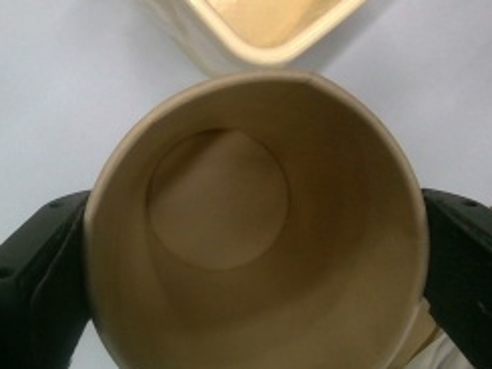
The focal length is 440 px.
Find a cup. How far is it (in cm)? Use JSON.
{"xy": [252, 249], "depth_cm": 15.8}
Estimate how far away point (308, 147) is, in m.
0.113
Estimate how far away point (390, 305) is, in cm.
8.4
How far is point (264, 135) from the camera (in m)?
0.136
